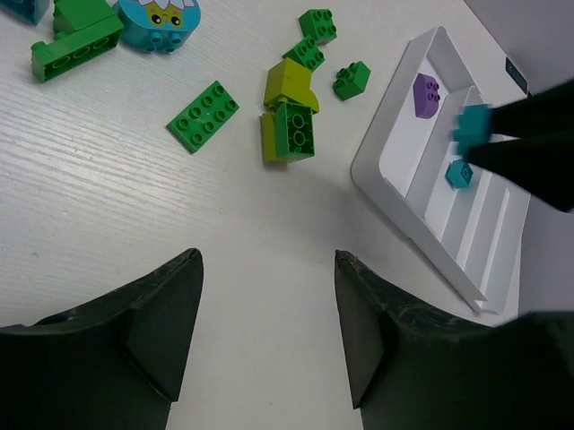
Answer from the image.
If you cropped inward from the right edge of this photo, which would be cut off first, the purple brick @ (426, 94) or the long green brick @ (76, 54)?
the purple brick
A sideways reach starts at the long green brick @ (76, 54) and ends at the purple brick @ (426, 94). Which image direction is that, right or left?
right
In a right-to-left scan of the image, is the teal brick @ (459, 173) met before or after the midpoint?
before
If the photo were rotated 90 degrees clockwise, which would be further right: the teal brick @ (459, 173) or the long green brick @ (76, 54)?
the long green brick
